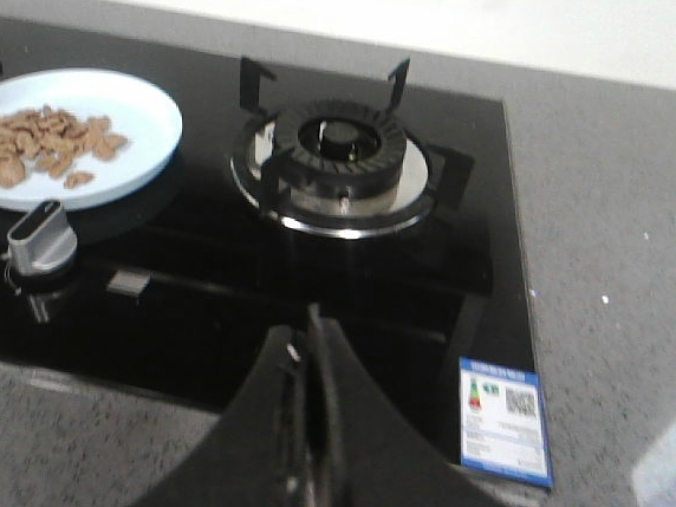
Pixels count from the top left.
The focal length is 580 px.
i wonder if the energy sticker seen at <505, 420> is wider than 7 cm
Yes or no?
No
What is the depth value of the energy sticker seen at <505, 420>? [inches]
Its depth is about 12.8 in.
